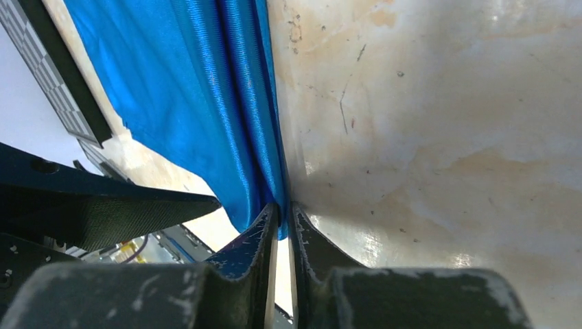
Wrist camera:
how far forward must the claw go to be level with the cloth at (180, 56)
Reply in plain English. The remaining forward travel before the fingers are even with the cloth at (180, 56) is 2.5 inches.
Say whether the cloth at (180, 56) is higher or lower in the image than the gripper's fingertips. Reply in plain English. The cloth at (180, 56) is higher in the image.
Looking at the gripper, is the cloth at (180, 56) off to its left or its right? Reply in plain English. To bring the tool in line with the cloth at (180, 56), nudge it left.
